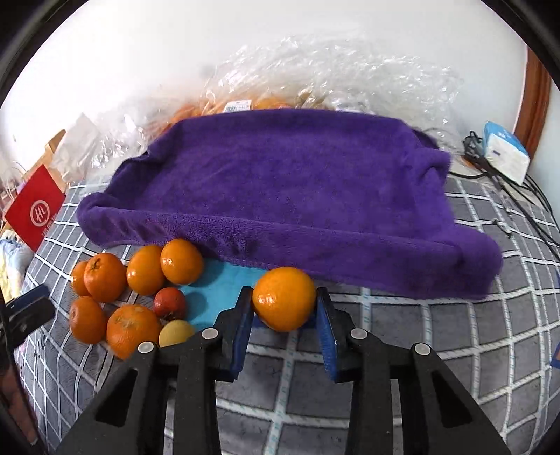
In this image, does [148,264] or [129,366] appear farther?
[148,264]

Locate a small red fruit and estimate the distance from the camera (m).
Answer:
(170, 303), 0.116 m

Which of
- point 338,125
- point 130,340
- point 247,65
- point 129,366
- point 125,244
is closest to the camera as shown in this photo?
point 129,366

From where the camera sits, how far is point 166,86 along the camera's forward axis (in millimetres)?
355

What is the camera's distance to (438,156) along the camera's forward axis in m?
0.142

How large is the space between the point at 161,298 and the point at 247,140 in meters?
0.217

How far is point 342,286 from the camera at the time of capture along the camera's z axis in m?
0.131

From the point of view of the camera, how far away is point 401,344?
102 millimetres

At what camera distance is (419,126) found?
0.256 metres

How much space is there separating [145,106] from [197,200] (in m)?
0.288

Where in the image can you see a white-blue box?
(504, 151)

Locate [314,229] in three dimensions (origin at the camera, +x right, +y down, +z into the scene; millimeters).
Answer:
(16, -5, 115)

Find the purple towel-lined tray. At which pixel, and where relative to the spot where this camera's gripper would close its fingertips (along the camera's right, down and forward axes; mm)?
[315,245], offset (16, -33, -12)

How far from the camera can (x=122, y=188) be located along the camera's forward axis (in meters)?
0.191

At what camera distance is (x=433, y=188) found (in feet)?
0.455

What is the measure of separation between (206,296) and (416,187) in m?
0.187

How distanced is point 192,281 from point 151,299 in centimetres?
4.2

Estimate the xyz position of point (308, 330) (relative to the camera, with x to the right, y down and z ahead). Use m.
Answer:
(0.014, 0.054, 0.117)

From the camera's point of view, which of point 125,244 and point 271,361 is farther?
point 125,244

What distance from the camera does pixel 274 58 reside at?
271 millimetres
